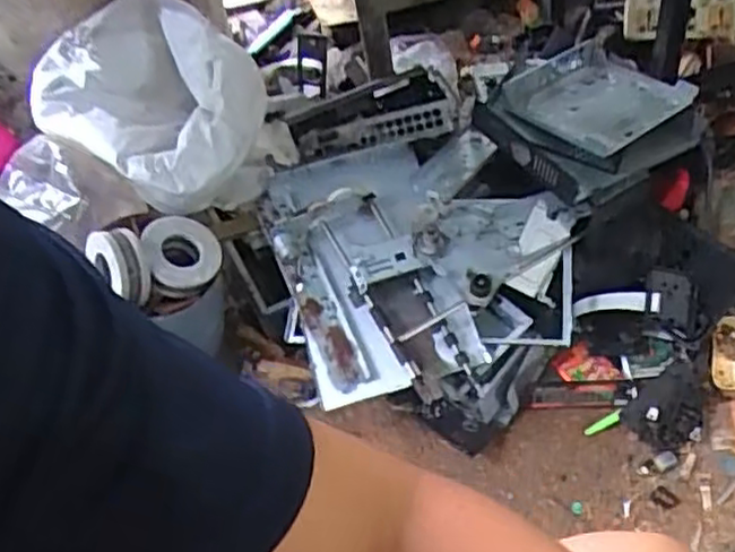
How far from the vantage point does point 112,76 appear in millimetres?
1233

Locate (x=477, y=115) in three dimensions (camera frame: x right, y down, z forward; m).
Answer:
(0.157, -0.226, 1.116)

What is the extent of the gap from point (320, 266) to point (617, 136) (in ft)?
1.397

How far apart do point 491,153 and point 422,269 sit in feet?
0.673

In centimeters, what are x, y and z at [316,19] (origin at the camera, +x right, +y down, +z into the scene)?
(-10.4, -54.1, 172.7)

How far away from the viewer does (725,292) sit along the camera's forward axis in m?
1.014

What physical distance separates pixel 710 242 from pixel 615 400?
27.4 centimetres

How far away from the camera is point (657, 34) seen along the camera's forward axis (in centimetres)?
118.5

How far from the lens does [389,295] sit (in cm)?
104.3

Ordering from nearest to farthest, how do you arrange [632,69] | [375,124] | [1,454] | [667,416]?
[1,454] → [667,416] → [632,69] → [375,124]

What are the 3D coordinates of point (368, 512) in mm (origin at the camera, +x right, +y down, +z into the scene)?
(0, 87, 285)

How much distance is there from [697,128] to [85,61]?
853mm

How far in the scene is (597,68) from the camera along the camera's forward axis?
3.734ft

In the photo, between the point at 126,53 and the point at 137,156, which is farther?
the point at 126,53

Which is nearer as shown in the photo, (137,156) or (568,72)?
(137,156)

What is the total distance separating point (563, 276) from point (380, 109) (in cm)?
46.5

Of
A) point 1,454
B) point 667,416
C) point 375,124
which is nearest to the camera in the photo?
point 1,454

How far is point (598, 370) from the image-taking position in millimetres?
1025

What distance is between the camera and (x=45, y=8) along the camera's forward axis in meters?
1.177

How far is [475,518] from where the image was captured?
0.286m

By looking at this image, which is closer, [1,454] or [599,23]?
[1,454]

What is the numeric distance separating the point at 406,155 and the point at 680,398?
0.510m

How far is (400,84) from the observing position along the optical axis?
53.54 inches
